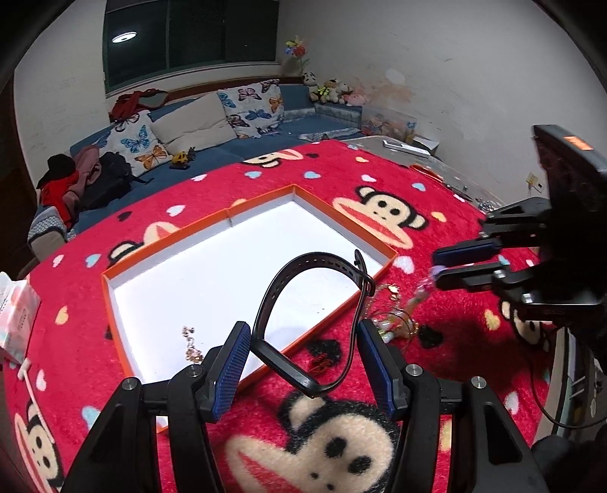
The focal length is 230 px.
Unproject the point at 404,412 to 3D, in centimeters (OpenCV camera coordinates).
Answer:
(3.4, 5.1, 6.2)

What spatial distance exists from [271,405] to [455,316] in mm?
229

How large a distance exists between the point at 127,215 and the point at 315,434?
430 millimetres

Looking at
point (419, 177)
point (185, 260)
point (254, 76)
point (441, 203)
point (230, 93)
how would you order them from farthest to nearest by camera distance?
point (254, 76) > point (230, 93) > point (419, 177) > point (441, 203) > point (185, 260)

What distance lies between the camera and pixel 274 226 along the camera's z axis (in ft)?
1.04

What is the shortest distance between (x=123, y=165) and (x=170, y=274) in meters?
1.29

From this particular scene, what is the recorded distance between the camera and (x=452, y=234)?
343 millimetres

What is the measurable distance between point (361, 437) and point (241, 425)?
0.10 m

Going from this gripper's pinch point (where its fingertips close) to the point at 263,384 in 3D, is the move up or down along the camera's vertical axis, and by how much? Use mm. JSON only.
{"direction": "down", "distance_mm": 69}

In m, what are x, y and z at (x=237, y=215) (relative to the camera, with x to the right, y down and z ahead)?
(-0.092, -0.066, 0.305)

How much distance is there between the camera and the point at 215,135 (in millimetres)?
1454

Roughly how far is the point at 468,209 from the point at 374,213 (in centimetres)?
25.0

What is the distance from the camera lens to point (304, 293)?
248 millimetres

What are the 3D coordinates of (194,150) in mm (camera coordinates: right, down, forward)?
(-723, -747, 1281)

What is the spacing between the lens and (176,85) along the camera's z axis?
154.5 cm

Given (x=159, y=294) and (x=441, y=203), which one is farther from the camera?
(x=441, y=203)

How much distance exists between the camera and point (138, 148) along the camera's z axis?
1.13 metres

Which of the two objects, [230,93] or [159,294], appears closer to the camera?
[159,294]

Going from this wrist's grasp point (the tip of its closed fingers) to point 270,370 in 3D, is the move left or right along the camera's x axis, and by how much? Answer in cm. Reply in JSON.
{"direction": "left", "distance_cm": 3.0}

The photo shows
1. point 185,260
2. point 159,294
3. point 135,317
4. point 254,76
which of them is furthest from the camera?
point 254,76

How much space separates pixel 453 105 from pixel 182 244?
84.09 inches

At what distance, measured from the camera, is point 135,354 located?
17.3 centimetres

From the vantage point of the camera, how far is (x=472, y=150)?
1377 mm

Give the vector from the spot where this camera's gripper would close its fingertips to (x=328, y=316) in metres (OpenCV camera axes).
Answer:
(0.021, 0.011, 0.067)

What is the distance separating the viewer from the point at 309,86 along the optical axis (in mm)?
1991

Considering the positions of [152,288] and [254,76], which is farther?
[254,76]

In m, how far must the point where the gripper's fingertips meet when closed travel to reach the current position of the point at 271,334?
0.09
